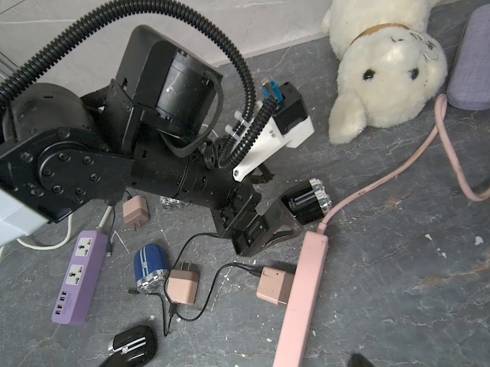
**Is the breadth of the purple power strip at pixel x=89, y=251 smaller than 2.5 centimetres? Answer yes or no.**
no

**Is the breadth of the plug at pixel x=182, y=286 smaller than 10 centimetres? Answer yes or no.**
yes

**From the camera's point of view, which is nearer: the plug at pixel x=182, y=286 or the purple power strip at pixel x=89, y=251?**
The plug is nearer the lens.

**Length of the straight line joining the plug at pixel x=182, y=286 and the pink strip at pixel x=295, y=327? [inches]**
About 6.9 inches.

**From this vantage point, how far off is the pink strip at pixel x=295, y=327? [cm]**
It's about 29.8 centimetres away.

